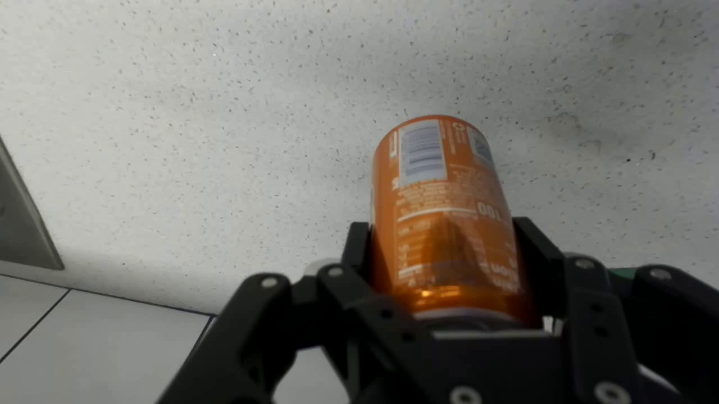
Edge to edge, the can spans 51 mm.
